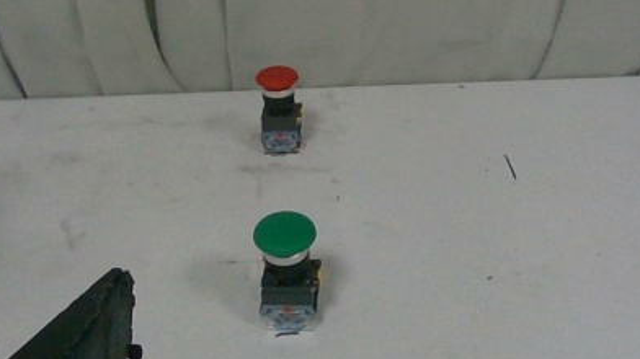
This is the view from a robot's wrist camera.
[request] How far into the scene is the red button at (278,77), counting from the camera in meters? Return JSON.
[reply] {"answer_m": 0.580}
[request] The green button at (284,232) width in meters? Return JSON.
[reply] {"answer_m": 0.038}
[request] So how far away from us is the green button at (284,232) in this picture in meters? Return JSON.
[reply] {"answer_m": 0.403}
